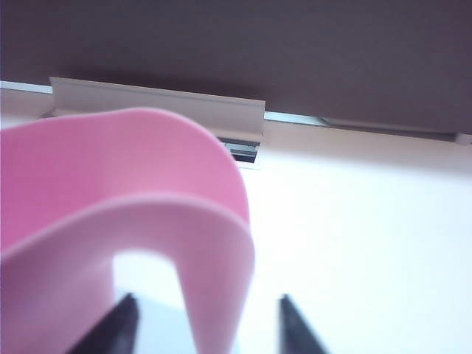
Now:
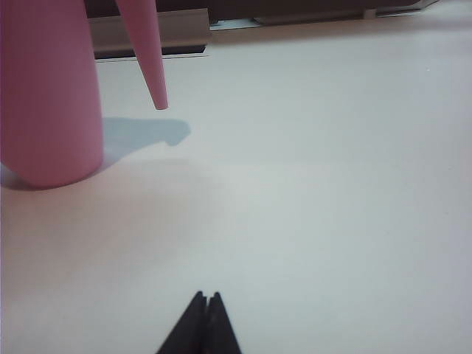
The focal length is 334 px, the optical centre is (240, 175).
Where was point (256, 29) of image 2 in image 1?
[320, 129]
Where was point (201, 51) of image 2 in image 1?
[253, 159]
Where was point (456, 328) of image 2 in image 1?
out of view
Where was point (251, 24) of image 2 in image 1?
[314, 122]
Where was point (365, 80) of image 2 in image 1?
out of view
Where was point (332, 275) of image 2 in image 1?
out of view
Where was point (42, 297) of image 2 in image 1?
out of view
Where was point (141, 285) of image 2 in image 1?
out of view
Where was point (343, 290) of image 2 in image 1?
out of view
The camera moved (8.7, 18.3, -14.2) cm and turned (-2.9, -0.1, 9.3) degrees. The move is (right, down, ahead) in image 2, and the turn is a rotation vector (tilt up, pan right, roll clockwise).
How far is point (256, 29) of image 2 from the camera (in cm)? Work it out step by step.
In image 1: (320, 129)
Lens distortion: small
Corrected for the turn = (320, 129) rotated by (2.9, 0.1, -9.3) degrees = (311, 99)
Disparity in y = 99 - 29 = 70 px
Pixels from centre = 99 - 175 = -76 px
Depth = (focal length * move down - pixels from centre * move ahead) / disparity = (334 * 18.3 - (-76) * (-14.2)) / 70 = (6112.2 - 1079.2) / 70 = 5033 / 70 = 71.9 cm
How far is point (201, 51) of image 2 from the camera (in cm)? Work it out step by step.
In image 1: (253, 159)
Lens distortion: small
Corrected for the turn = (253, 159) rotated by (2.9, 0.1, -9.3) degrees = (249, 140)
Disparity in y = 140 - 51 = 89 px
Pixels from centre = 140 - 175 = -35 px
Depth = (focal length * move down - pixels from centre * move ahead) / disparity = (334 * 18.3 - (-35) * (-14.2)) / 89 = (6112.2 - 497) / 89 = 5615.2 / 89 = 63.1 cm
